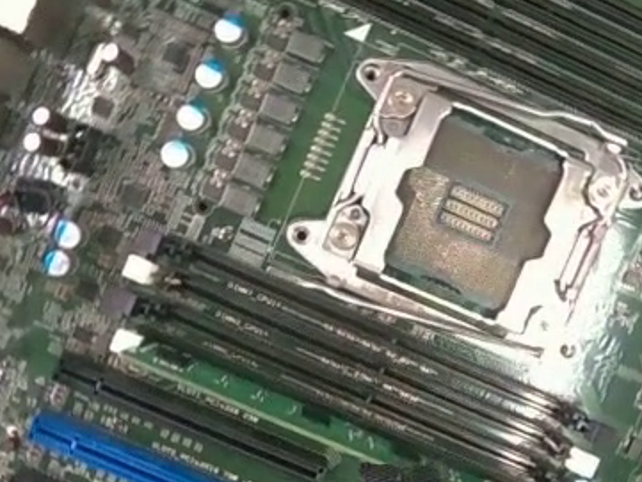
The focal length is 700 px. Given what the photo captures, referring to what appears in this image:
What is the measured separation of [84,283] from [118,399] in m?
0.039

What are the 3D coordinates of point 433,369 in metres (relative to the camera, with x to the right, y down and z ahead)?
(0.037, 0.042, 0.227)

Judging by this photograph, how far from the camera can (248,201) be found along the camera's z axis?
0.730ft

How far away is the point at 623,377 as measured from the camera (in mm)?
227

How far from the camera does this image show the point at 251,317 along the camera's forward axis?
225 mm

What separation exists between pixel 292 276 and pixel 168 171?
0.054m

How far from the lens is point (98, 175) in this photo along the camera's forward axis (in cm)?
23.2

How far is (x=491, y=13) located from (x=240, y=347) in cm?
13.3

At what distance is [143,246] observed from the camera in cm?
21.2

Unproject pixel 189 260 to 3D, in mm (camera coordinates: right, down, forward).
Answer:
(-42, 6, 227)

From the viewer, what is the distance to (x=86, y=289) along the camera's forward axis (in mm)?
232

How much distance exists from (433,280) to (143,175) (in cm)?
10.0

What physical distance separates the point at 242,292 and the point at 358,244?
0.041 m

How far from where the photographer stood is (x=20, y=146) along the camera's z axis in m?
0.232

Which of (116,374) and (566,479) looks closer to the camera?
(566,479)

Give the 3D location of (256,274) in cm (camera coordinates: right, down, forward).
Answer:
(-2.0, 1.1, 22.4)

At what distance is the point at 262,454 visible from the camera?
225 mm

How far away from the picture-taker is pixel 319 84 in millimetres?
229

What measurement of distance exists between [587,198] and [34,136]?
17.4cm
